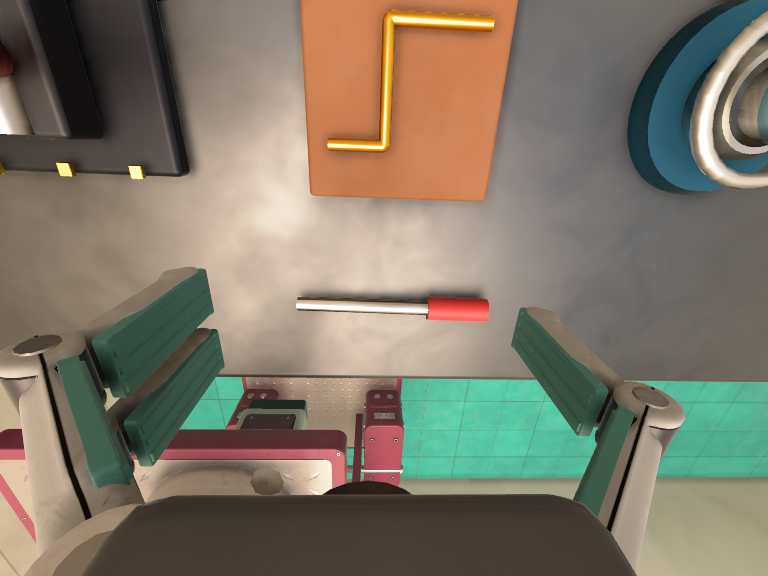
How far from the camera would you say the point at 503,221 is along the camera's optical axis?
258 millimetres

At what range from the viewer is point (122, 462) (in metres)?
0.051

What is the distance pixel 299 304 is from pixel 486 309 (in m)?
0.155

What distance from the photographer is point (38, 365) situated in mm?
67

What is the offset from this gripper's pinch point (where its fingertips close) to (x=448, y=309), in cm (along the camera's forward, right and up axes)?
(13.6, 5.9, -0.4)

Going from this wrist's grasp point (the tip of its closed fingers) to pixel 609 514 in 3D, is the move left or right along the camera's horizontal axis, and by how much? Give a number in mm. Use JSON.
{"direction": "right", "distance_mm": 46}

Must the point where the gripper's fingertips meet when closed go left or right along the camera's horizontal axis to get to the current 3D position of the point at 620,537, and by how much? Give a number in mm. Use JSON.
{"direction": "right", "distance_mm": 47}

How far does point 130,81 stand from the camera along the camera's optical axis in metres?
0.199

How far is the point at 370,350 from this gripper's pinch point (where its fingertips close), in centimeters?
17.9

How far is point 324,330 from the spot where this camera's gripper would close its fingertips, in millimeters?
171

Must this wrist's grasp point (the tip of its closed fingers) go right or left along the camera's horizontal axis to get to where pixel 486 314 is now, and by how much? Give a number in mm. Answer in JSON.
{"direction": "right", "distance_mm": 91}

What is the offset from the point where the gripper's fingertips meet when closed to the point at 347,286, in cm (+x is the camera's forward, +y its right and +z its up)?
(14.5, -2.5, 1.5)

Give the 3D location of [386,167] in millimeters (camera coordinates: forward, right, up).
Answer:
(228, 2, 85)

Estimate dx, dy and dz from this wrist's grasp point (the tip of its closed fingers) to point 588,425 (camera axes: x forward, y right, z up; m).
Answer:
(-0.039, 0.065, -0.025)

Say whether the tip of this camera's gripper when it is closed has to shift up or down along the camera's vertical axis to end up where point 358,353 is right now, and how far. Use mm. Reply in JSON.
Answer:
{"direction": "down", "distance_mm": 48}

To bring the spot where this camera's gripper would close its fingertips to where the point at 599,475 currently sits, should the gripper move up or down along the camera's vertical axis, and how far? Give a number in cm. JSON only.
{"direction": "down", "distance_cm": 2.3}

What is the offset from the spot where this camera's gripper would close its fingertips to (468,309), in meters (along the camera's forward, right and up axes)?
(0.136, 0.076, -0.004)

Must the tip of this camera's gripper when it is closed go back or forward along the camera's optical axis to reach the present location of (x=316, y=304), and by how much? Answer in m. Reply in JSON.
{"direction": "forward", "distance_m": 0.138}
